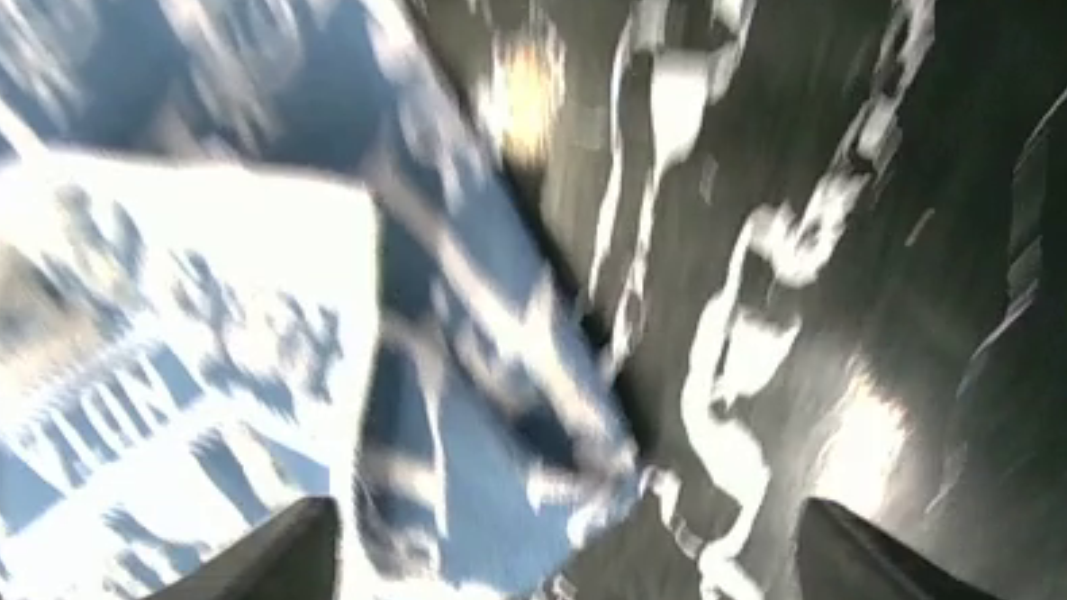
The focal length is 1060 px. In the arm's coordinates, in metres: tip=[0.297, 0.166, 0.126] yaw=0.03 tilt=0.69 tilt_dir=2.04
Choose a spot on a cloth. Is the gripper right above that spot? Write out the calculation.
Cloth: pixel (125, 25)
Where the gripper would land: (733, 348)
Error right in the picture ≈ -0.168 m
Error up in the picture ≈ 0.081 m
Picture right, in the arm's axes = (cos(yaw), sin(yaw)) = (cos(0.03), sin(0.03)) = (1.000, 0.030)
Picture up, in the arm's axes = (-sin(yaw), cos(yaw)) = (-0.030, 1.000)
Move = error right * picture right + error up * picture up = -0.168 * (1.000, 0.030) + 0.081 * (-0.030, 1.000) = (-0.170, 0.076) m
Goal = tip + move = (0.297, 0.166) + (-0.170, 0.076) = (0.127, 0.242) m
Length of the move = sqrt((-0.170)^2 + 0.076^2) = 0.186 m
Lined up (within 0.02 m)? 0.186 >= 0.02, so no
